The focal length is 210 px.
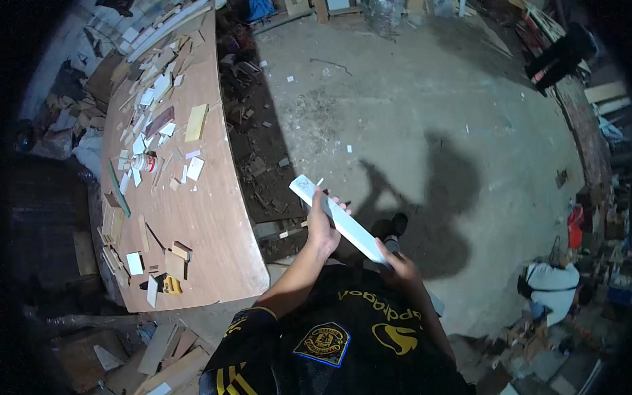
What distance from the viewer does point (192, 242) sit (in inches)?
29.15

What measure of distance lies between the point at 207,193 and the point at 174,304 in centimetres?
57.1

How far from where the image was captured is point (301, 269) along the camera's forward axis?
1.341ft

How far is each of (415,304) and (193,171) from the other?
88.8cm

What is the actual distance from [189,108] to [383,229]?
1.370 m

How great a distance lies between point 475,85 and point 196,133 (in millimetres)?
2193

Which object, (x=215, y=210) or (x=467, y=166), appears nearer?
(x=215, y=210)

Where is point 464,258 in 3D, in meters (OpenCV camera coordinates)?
(1.173, 0.473, 1.305)

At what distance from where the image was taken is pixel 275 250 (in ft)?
4.766

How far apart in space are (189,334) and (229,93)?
2.236m

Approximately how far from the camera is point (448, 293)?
4.239 feet

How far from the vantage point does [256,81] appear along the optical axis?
1568mm

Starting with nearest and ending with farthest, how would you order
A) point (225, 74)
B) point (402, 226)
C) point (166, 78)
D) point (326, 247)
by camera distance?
point (326, 247) → point (166, 78) → point (402, 226) → point (225, 74)

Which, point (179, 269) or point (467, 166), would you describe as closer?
point (179, 269)

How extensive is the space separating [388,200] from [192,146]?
1.227 metres

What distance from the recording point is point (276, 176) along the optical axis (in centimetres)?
149.7

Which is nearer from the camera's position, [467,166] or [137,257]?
[137,257]

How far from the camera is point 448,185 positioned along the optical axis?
4.485 ft

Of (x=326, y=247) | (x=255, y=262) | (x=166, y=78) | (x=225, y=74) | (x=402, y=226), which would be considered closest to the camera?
(x=326, y=247)

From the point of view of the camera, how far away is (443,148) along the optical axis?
4.575 feet

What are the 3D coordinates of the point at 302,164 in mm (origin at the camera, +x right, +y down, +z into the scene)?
(-97, -235, 1484)

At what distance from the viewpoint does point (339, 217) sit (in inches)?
18.49

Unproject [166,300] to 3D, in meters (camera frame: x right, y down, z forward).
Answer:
(-0.735, 0.486, 0.732)
